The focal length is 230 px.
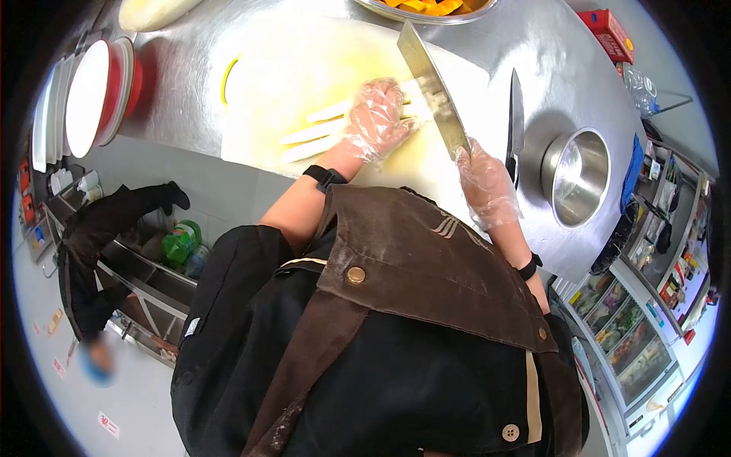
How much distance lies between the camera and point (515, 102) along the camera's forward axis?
1.204 ft

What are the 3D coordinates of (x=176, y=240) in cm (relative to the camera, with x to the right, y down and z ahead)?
(-128.7, 3.1, 115.9)

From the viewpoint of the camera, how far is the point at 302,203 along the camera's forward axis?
0.285 meters

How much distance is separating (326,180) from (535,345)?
0.310 m

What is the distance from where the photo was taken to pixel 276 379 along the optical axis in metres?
0.112

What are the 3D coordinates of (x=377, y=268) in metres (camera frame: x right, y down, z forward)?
(0.005, 0.024, 0.168)

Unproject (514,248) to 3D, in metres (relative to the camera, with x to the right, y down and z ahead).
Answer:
(0.191, 0.017, 0.265)

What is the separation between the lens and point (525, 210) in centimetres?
52.2

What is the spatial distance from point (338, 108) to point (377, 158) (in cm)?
11.8

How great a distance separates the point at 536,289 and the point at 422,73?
38.9 cm

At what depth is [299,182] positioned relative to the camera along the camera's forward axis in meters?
0.310

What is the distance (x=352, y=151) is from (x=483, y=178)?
0.190 metres

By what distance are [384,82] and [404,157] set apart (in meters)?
0.160

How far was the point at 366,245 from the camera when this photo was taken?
183mm

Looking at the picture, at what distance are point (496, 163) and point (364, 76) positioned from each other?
0.878 ft

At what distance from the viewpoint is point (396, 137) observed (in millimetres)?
342

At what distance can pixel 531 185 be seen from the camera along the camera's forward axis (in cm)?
48.1

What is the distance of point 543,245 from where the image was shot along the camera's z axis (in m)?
0.592
